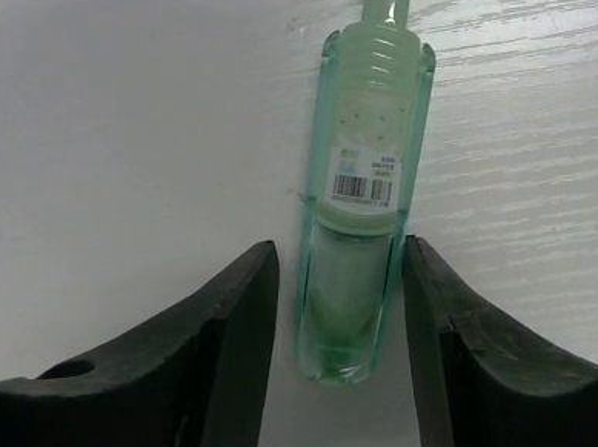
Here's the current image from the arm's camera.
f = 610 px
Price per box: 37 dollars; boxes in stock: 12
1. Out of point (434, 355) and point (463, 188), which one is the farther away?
Point (463, 188).
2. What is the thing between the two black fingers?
A pale green highlighter-like item
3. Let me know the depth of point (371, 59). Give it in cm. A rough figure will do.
14 cm.
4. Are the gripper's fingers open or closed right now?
Open, with fingers apart
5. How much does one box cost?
37 dollars
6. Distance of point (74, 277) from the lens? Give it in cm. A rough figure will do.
16 cm.
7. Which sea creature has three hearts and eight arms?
An octopus
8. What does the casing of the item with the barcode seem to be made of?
Translucent plastic
